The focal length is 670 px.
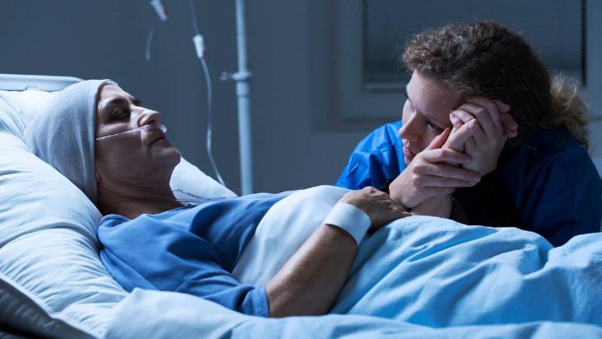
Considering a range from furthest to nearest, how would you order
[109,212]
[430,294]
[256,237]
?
[109,212] > [256,237] > [430,294]

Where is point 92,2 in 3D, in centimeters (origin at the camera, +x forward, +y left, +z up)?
(266, 83, 67)

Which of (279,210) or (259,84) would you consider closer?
(279,210)

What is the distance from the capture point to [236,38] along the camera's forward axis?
3230mm

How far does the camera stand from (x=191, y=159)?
3.28 metres

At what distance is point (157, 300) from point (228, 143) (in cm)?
243

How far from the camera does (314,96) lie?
322 centimetres

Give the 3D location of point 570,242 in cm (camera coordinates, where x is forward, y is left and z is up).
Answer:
(115, -46, -13)

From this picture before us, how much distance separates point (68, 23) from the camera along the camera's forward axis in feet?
8.25

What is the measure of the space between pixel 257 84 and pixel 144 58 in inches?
22.0

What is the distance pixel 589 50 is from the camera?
3.07m

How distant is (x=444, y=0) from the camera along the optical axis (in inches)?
127

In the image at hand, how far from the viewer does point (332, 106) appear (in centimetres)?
324

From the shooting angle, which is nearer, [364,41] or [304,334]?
[304,334]

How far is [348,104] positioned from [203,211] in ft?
6.76

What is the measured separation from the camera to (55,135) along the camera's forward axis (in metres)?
1.56

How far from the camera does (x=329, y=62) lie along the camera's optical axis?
3209 millimetres

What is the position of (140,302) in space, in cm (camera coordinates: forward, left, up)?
(92, 22, -18)

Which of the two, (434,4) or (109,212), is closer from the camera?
(109,212)

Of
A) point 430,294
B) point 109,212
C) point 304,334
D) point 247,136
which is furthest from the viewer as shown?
point 247,136

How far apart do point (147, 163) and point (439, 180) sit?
2.16ft

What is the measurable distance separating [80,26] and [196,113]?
0.81 metres

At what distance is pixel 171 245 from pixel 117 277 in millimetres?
124
